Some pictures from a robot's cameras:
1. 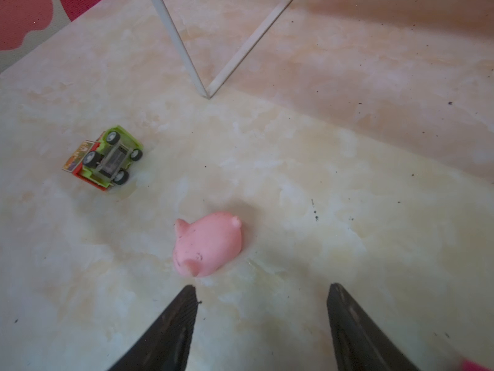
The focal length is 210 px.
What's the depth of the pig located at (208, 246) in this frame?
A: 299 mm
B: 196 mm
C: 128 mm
C: 128 mm
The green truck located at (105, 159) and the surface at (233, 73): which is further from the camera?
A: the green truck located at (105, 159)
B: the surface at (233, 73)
B: the surface at (233, 73)
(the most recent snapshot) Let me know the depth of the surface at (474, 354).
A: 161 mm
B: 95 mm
B: 95 mm
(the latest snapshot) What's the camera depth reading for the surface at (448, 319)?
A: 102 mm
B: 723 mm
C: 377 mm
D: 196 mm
A: 102 mm
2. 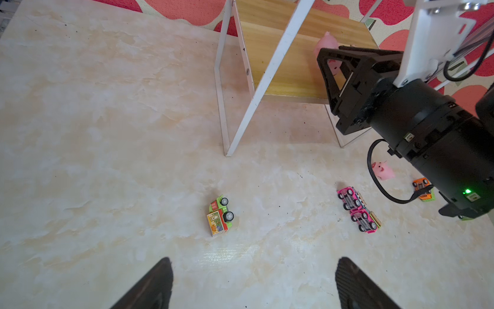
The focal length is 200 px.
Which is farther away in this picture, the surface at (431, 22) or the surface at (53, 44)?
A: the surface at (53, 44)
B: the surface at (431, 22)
A: the surface at (53, 44)
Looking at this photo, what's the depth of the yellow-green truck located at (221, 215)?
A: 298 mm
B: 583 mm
A: 298 mm
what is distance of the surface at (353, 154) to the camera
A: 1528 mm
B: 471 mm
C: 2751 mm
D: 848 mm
B: 471 mm
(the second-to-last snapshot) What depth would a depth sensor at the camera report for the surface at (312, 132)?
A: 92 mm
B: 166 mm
B: 166 mm
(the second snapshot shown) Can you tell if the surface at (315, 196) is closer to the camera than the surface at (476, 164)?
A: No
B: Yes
A: No
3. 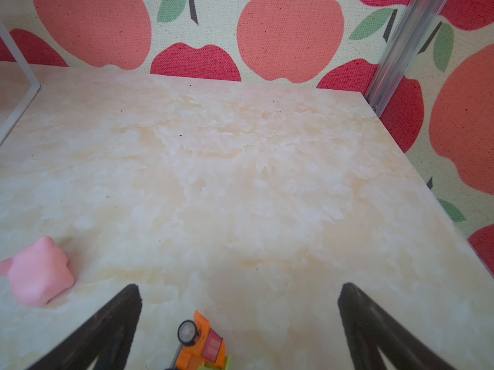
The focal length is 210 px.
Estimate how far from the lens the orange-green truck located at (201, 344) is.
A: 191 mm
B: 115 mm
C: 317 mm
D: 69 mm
B: 115 mm
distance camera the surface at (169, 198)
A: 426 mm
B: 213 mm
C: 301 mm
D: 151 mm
B: 213 mm
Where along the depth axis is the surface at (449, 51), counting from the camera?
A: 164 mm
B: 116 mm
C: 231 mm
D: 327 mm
D: 327 mm
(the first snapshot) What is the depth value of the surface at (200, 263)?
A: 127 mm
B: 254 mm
A: 127 mm
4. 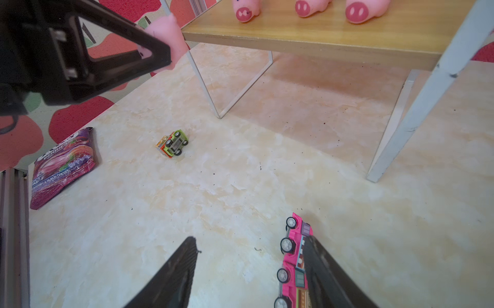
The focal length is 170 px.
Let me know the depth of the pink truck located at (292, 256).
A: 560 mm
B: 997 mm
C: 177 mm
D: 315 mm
C: 177 mm
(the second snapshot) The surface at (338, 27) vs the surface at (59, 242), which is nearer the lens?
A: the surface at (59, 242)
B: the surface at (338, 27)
A: the surface at (59, 242)
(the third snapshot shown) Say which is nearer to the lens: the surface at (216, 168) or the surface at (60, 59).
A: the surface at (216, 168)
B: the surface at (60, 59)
A: the surface at (216, 168)
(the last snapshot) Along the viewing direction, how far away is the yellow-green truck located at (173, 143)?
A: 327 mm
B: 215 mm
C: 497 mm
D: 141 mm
A: 327 mm
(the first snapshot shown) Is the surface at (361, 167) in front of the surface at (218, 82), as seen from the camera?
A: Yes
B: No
A: Yes
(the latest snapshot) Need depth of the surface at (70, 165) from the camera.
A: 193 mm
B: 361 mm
B: 361 mm
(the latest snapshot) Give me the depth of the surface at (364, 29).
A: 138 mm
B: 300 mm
A: 138 mm
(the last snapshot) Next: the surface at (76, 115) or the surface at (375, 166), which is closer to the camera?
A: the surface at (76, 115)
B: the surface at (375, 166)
B: the surface at (375, 166)
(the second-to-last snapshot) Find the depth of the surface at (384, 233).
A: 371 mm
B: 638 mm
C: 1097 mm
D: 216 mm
D: 216 mm
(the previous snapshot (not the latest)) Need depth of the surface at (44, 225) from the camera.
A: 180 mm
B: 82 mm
A: 180 mm
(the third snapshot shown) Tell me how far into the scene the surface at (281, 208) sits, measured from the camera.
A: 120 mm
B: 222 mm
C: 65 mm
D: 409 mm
B: 222 mm
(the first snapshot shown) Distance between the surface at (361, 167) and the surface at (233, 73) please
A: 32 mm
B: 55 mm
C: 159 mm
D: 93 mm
C: 159 mm
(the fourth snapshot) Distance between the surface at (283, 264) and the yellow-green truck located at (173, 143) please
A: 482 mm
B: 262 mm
B: 262 mm
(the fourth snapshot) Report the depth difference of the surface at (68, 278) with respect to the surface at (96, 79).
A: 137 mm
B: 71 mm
A: 137 mm
